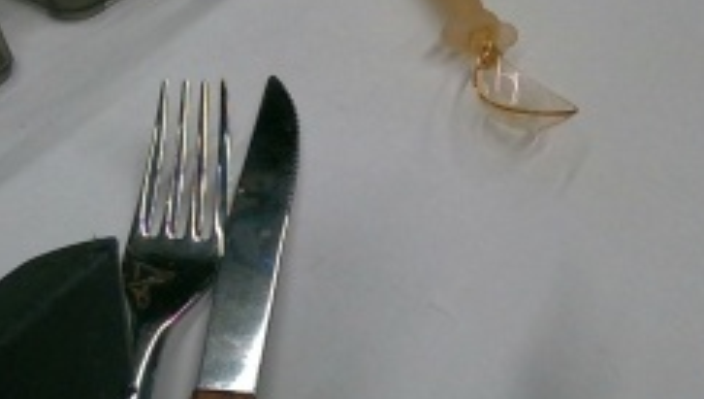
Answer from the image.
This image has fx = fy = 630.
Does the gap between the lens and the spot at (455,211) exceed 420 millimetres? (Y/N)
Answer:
N
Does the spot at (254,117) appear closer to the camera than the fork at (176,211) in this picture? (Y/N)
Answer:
N
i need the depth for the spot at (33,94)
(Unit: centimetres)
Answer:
19.3 centimetres
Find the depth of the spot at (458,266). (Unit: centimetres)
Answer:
16.1 centimetres
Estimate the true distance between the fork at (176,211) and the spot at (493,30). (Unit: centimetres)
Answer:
12.0 centimetres
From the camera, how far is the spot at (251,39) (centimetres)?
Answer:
21.7 centimetres
